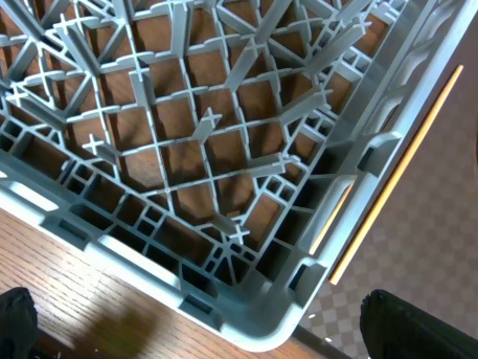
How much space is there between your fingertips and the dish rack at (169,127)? roughly 222mm
